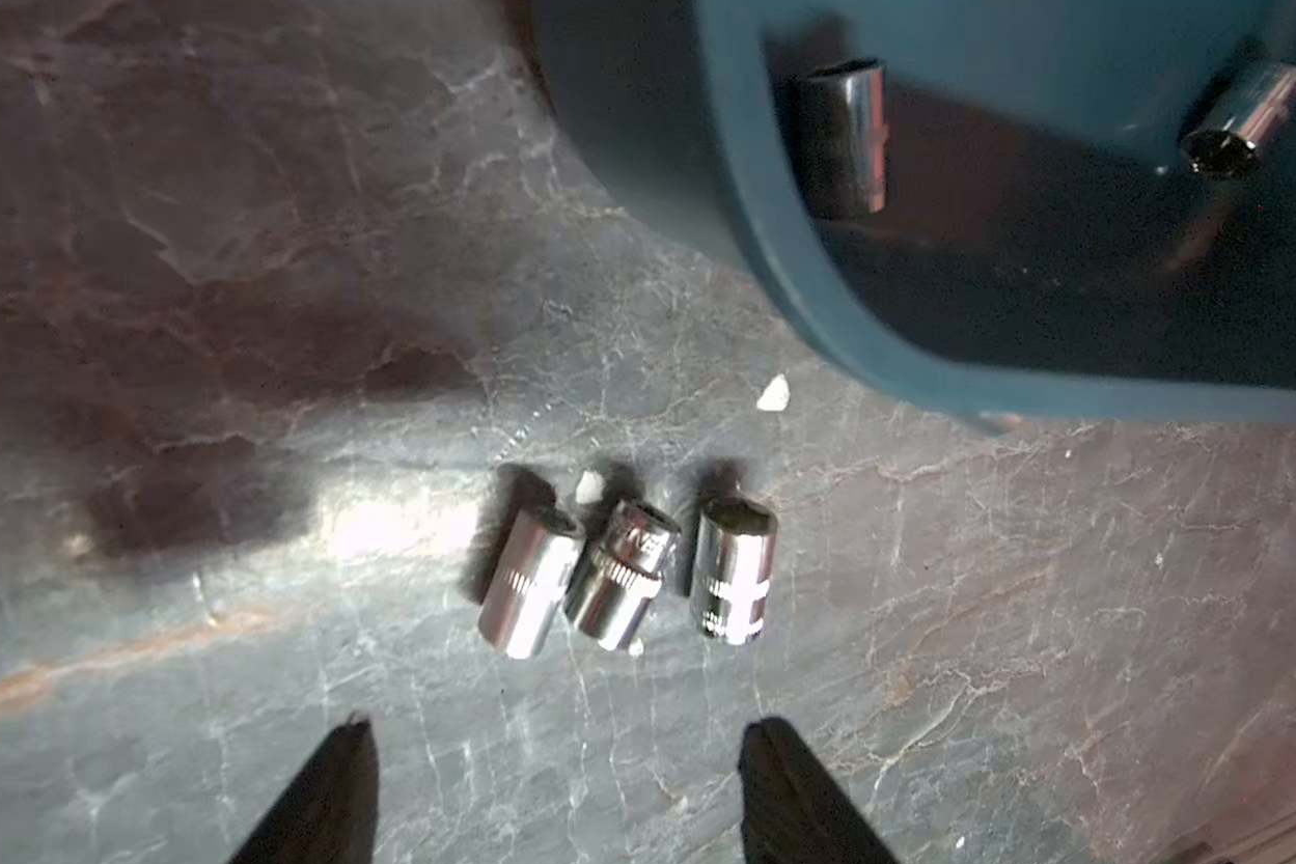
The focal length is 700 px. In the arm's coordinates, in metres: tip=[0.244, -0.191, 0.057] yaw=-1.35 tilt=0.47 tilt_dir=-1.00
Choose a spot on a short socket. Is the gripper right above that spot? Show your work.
Short socket: pixel (542, 548)
Where the gripper would land: (453, 565)
Offset right in the image ≈ 0.014 m
Offset up in the image ≈ 0.007 m
Image right, in the arm's axes = (cos(yaw), sin(yaw)) = (cos(-1.35), sin(-1.35)) = (0.219, -0.976)
Image up, in the arm's axes = (-sin(yaw), cos(yaw)) = (0.976, 0.219)
Move = offset right × image right + offset up × image up = 0.014 × (0.219, -0.976) + 0.007 × (0.976, 0.219) = (0.010, -0.012) m
Goal = tip + move = (0.244, -0.191) + (0.010, -0.012) = (0.254, -0.203) m
Length of the move = √(0.010² + (-0.012)²) = 0.016 m
Lined up (within 0.02 m)? 0.016 < 0.02, so yes
